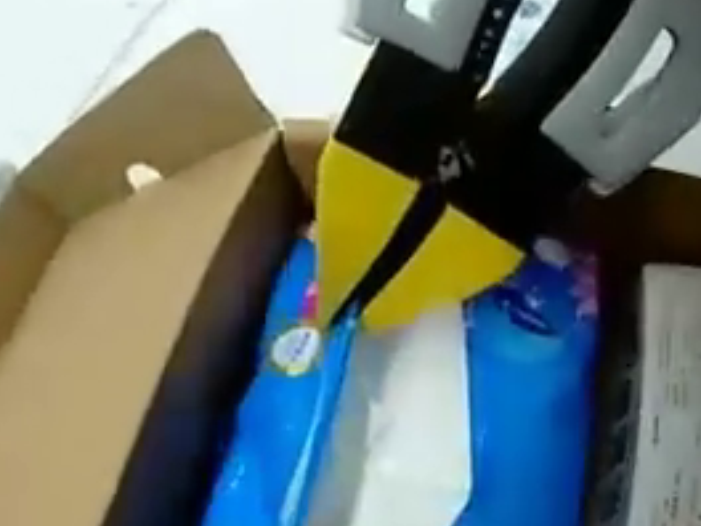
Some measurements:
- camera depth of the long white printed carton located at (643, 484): 5 in
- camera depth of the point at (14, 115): 14 in
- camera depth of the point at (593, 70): 4 in
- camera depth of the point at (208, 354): 5 in
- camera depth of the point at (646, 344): 5 in
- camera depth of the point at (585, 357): 5 in
